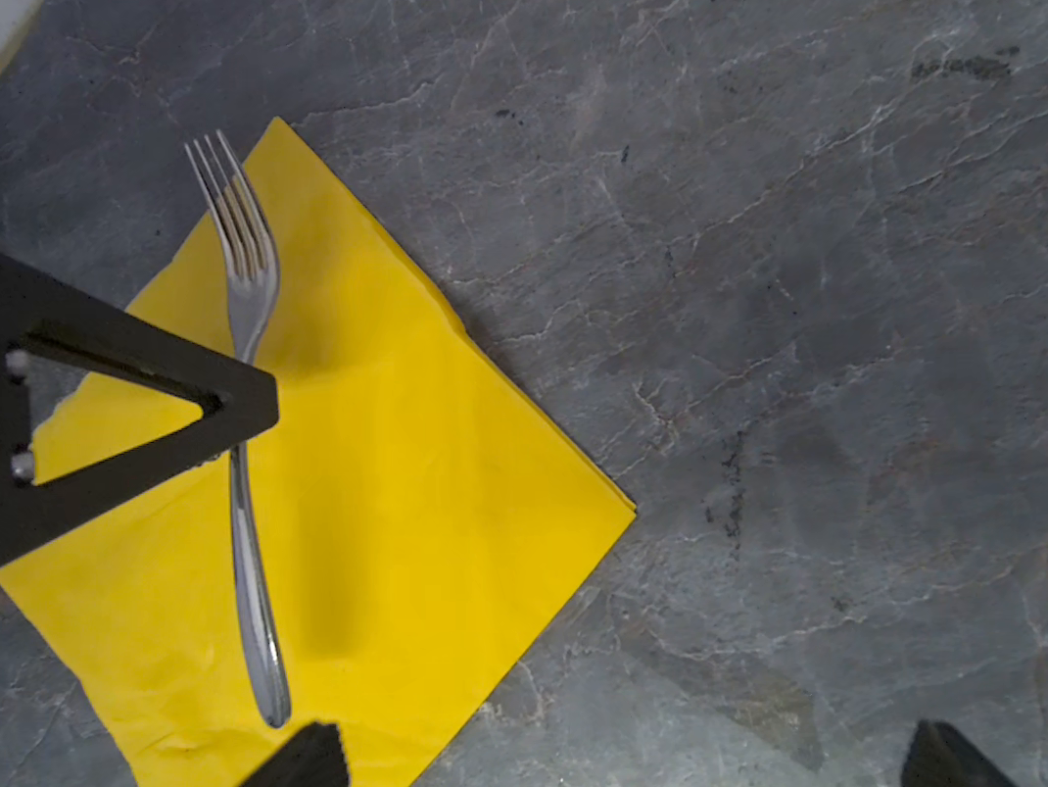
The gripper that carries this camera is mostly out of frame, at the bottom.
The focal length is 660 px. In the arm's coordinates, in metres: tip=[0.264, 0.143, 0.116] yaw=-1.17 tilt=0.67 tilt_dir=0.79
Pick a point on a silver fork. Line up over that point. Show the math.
Silver fork: pixel (251, 255)
Going straight down, the gripper lands at: (717, 618)
Gap right in the image ~ -0.165 m
Gap up in the image ~ 0.115 m
Image right, in the arm's axes = (cos(yaw), sin(yaw)) = (cos(-1.17), sin(-1.17)) = (0.390, -0.921)
Image up, in the arm's axes = (-sin(yaw), cos(yaw)) = (0.921, 0.390)
Move = gap right * image right + gap up * image up = -0.165 * (0.390, -0.921) + 0.115 * (0.921, 0.390) = (0.042, 0.197) m
Target = tip + move = (0.264, 0.143) + (0.042, 0.197) = (0.306, 0.340) m
Length of the move = sqrt(0.042**2 + 0.197**2) = 0.201 m
Lined up before moving (within 0.02 m)? 0.201 >= 0.02, so no
